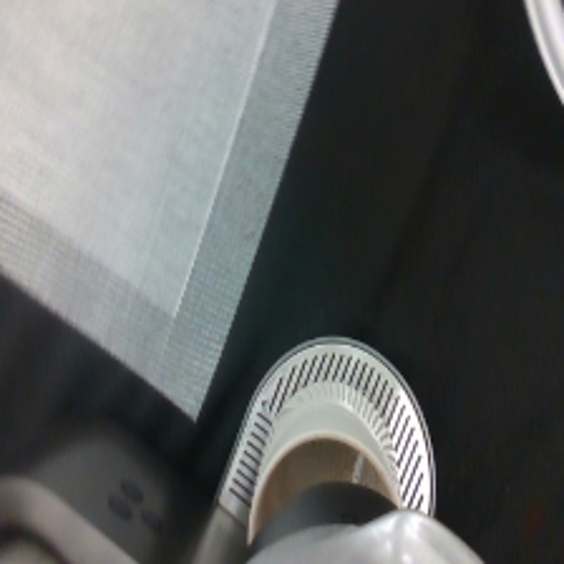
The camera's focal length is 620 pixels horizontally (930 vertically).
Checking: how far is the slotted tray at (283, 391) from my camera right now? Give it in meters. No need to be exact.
The depth is 0.46m.

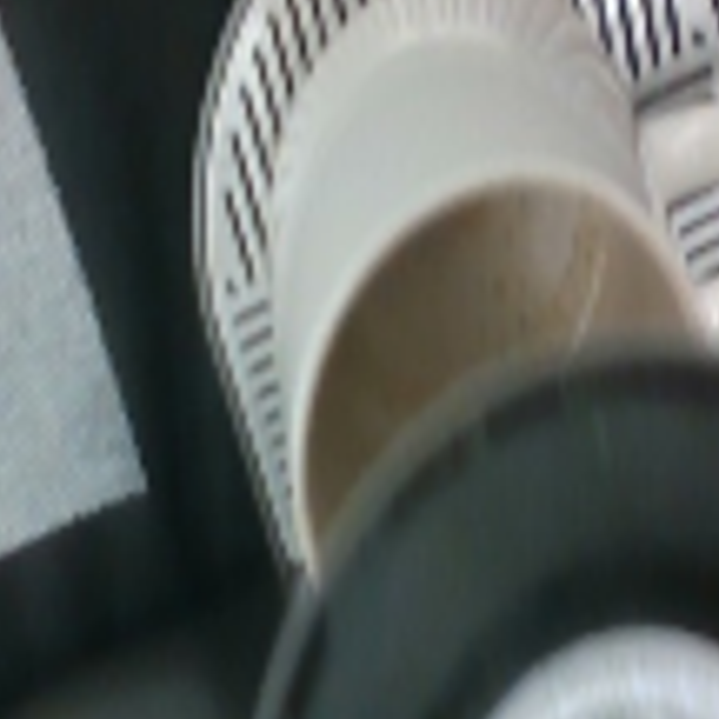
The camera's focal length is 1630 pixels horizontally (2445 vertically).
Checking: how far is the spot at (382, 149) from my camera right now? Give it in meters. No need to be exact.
The depth is 0.37m.

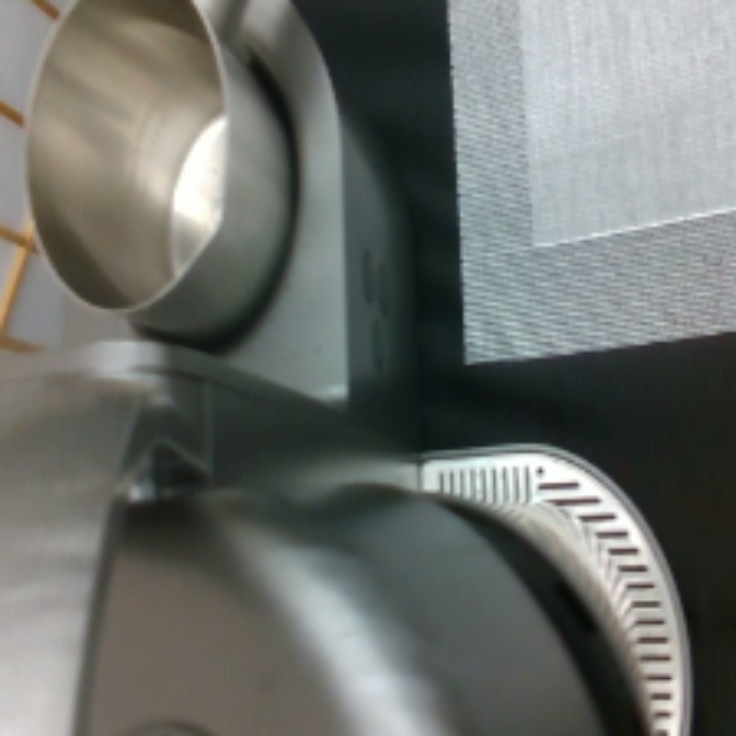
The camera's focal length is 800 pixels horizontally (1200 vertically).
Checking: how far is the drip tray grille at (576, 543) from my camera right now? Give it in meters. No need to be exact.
The depth is 0.40m.

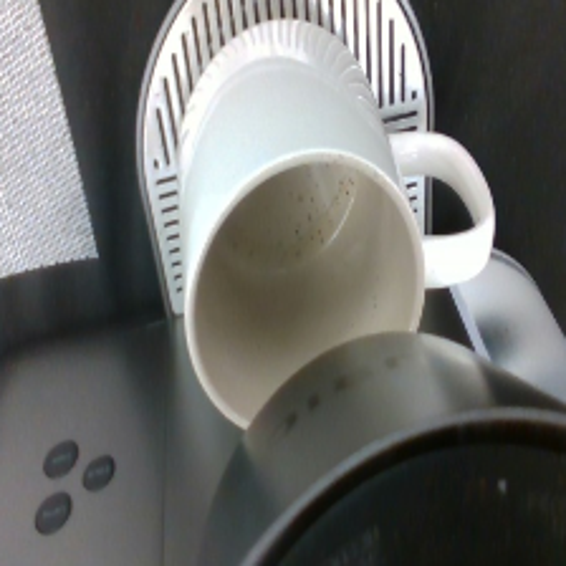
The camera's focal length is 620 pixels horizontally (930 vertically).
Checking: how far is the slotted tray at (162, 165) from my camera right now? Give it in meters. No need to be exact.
The depth is 0.31m.

